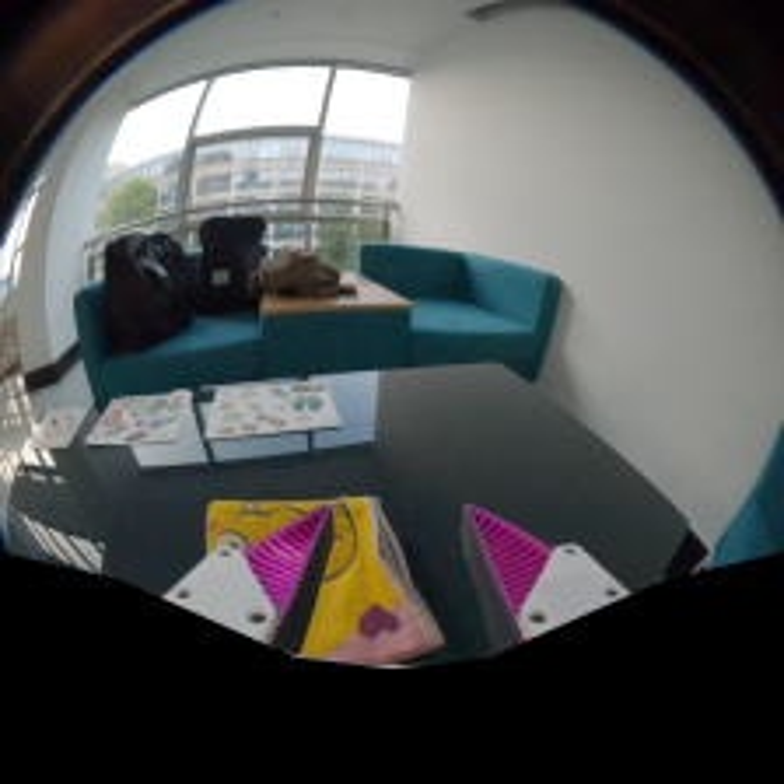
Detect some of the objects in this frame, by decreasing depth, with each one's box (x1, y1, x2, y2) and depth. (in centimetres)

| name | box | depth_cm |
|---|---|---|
| teal sofa | [357, 242, 560, 382] | 148.2 |
| black backpack | [196, 217, 266, 315] | 103.0 |
| brown bag | [259, 248, 357, 298] | 85.3 |
| teal sofa | [74, 280, 266, 410] | 77.7 |
| white sticker sheet | [206, 382, 340, 441] | 44.7 |
| yellow folded towel | [206, 497, 444, 665] | 19.3 |

